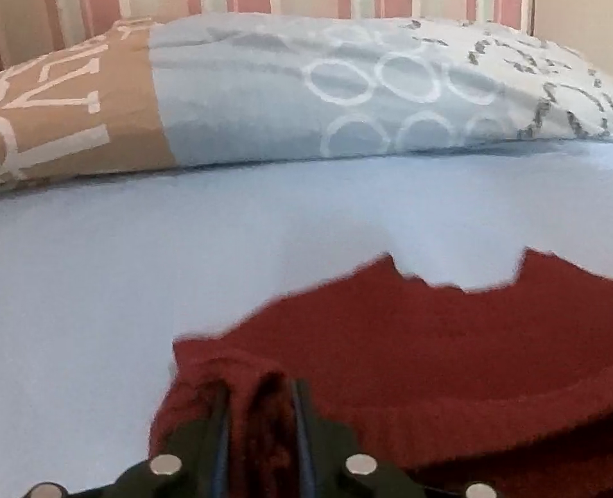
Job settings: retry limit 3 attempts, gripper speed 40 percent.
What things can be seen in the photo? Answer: Dark red garment, patterned pillow, bed, striped background, gripper
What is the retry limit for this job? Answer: 3 attempts
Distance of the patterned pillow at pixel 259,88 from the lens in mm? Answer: ~471 millimetres
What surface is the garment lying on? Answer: A light blue bed sheet
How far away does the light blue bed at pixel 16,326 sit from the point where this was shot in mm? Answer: ~273 millimetres
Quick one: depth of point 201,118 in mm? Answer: ~462 millimetres
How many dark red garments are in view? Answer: There is one dark red garment.
